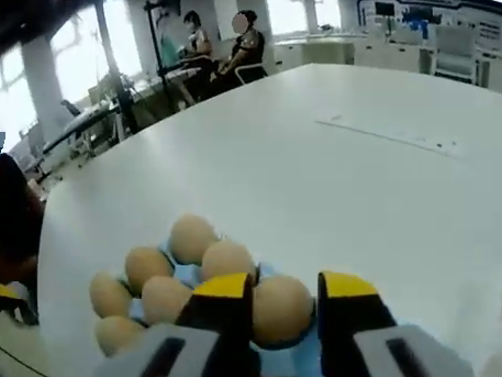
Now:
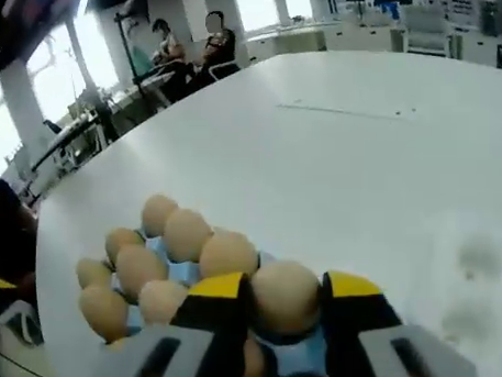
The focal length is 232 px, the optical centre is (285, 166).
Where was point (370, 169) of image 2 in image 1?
[410, 207]
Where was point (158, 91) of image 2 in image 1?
[182, 86]
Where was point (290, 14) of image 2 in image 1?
[319, 22]
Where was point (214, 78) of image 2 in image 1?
[241, 81]
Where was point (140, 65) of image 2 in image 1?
[166, 56]
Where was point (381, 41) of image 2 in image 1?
[410, 59]
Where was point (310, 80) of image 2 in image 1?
[344, 96]
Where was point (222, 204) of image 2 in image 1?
[251, 228]
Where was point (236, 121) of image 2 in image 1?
[267, 132]
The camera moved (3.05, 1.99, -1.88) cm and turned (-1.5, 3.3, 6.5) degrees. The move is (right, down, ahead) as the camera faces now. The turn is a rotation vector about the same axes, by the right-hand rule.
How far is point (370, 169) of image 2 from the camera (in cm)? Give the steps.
Same point in image 1: (410, 207)
Lens distortion: too large to triangulate
Estimated depth ≈ 25.4 cm
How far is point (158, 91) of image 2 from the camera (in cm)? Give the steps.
Same point in image 1: (182, 86)
Lens distortion: too large to triangulate
Estimated depth ≈ 188.6 cm
